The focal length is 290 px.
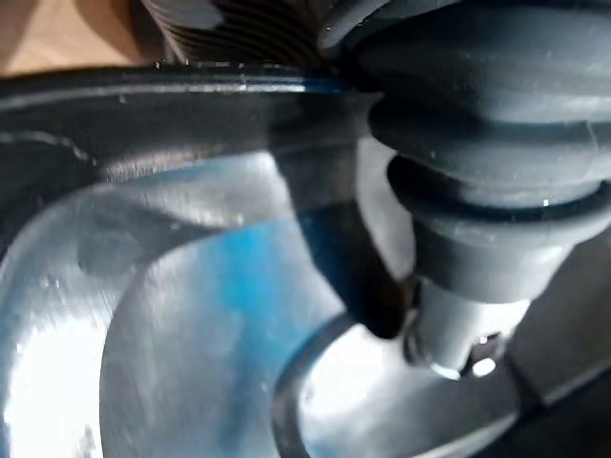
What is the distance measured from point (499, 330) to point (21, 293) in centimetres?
12.5

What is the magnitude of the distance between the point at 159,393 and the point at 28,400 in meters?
0.03

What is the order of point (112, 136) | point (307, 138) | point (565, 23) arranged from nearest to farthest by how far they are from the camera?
point (565, 23) < point (112, 136) < point (307, 138)

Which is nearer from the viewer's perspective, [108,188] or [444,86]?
[444,86]

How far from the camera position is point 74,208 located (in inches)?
2.68

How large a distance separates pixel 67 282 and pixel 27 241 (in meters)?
0.01

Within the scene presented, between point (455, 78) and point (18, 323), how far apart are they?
0.346 feet

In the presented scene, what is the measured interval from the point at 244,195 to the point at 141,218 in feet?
0.09

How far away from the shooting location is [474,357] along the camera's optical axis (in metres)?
0.09

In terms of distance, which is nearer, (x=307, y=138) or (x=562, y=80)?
(x=562, y=80)

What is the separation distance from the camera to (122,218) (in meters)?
0.07

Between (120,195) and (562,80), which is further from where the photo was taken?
(120,195)

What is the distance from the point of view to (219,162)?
0.243ft

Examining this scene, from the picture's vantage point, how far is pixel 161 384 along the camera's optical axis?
9.1cm

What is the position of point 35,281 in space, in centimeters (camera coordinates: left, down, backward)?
(6.7, 1.1, -7.0)

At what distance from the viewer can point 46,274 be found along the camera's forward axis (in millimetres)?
71

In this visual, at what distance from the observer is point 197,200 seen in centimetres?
7.8

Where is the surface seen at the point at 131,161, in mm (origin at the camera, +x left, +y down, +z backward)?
(40, -17, -64)

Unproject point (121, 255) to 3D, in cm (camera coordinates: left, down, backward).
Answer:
(5.2, 0.5, -7.9)

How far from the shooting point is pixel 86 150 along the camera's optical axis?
0.06 m

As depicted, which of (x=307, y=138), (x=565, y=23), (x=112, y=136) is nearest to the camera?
(x=565, y=23)

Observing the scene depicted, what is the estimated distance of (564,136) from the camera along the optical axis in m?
0.05
